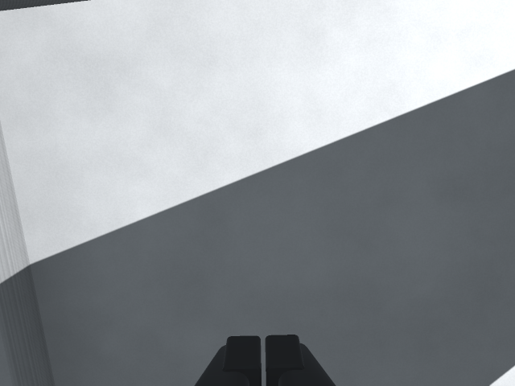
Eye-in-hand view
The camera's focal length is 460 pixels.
Measured from the fingertips, the tray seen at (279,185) is 4.9in away.
The Euclidean distance from the gripper fingertips to point (170,301) is 5.3in.
The axial distance from the jaws to point (453,331) is 4.8in.
